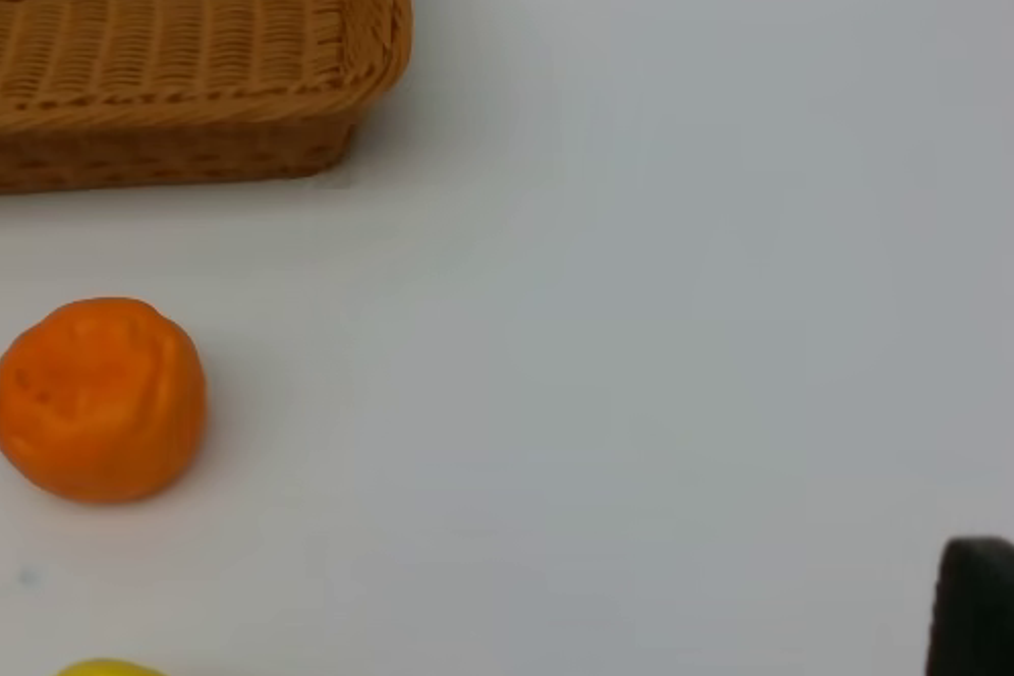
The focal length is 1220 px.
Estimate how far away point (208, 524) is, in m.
0.442
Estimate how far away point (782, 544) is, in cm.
42.3
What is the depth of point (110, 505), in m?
0.450
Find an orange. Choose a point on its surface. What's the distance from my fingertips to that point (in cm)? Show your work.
Where the fingertips would meet: pixel (461, 610), depth ≈ 12.0 cm
Orange: pixel (100, 389), depth ≈ 42.6 cm
Ahead = object depth - fingertip depth = 42.6 - 12.0 = 30.6 cm
Right of the fingertips ≈ -11.3 cm
Down from the fingertips ≈ 0.2 cm
Total distance = sqrt(ahead^2 + right^2 + down^2) = sqrt(30.6^2 + (-11.3)^2 + 0.2^2) = 32.6 cm
